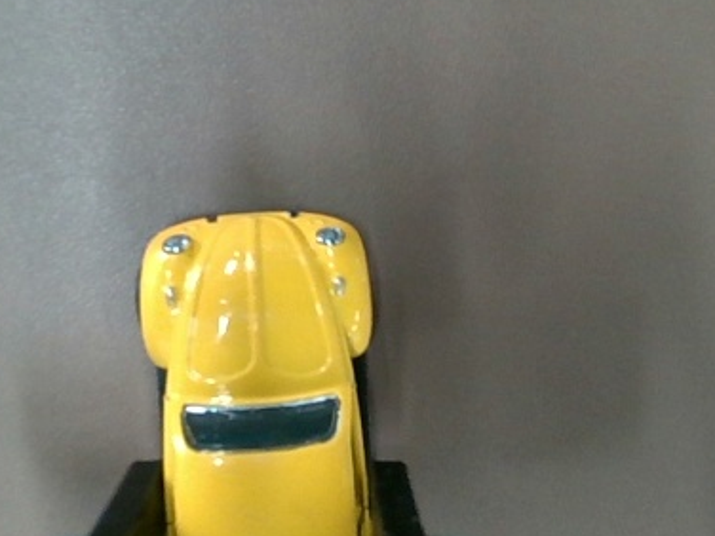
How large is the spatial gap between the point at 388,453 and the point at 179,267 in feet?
0.21

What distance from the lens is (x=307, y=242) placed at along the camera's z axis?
0.502ft

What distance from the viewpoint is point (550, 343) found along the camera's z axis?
0.17 m

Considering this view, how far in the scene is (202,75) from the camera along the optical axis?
0.15 m

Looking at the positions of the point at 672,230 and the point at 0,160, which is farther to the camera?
the point at 672,230

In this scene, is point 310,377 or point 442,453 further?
point 442,453

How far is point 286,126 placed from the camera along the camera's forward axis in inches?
6.22

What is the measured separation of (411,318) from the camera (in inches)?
6.61

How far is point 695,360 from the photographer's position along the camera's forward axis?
0.583 feet

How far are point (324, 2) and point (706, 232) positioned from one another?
0.10 metres

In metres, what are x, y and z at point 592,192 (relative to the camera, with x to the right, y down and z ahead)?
(0.053, -0.017, 0.169)

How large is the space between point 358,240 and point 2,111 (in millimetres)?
80

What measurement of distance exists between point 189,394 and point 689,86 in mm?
129

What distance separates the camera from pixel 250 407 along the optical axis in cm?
14.3

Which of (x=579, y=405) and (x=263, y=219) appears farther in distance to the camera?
(x=579, y=405)

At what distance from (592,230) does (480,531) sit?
7.4 cm

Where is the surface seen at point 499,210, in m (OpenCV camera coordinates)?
(0.031, -0.013, 0.167)

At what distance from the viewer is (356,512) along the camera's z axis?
0.15 m

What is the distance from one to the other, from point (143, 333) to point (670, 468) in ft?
0.41

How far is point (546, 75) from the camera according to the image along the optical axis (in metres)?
0.16

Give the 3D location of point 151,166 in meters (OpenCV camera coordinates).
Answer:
(-0.044, -0.022, 0.155)
